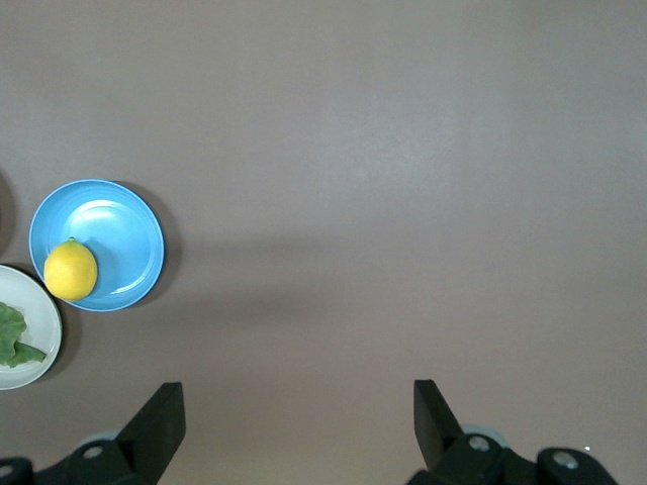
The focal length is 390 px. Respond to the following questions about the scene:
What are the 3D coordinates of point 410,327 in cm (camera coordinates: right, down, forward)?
(13.3, 13.1, 61.3)

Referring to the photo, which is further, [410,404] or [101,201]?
[410,404]

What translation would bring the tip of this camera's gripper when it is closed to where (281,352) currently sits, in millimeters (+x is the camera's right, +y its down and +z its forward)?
(-60, 112, 457)

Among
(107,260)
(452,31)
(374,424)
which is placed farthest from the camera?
(374,424)

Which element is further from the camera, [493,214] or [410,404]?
[410,404]

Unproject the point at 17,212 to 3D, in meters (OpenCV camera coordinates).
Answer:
(-0.472, -0.048, 0.593)

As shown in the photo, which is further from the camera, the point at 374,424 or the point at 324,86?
the point at 374,424

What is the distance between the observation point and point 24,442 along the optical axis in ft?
2.112

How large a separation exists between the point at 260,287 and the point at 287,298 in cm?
4.6

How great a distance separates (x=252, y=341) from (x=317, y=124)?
34.7 cm

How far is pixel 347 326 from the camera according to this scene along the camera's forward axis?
0.614 metres

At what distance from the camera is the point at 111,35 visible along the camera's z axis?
21.90 inches

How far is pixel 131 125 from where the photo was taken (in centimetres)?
57.4

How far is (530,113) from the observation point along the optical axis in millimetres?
567

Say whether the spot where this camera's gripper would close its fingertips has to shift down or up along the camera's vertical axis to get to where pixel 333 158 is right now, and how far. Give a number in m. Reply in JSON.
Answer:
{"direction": "up", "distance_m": 0.187}

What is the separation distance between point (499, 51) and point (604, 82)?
159mm

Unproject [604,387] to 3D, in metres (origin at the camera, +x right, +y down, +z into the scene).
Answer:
(0.448, 0.232, 0.625)

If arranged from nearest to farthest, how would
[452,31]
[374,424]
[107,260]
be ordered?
[452,31] → [107,260] → [374,424]

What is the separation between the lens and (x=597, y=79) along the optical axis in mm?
560

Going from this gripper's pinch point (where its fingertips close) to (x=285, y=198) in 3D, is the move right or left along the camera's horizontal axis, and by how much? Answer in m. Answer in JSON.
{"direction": "left", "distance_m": 0.050}

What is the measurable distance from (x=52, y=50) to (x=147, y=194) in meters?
0.242

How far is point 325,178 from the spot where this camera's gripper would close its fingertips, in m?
0.447

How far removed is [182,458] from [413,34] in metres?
0.756

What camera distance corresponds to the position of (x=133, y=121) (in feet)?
1.879

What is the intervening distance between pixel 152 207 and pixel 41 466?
480 millimetres

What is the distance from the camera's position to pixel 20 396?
0.633 m

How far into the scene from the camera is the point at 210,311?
2.008 ft
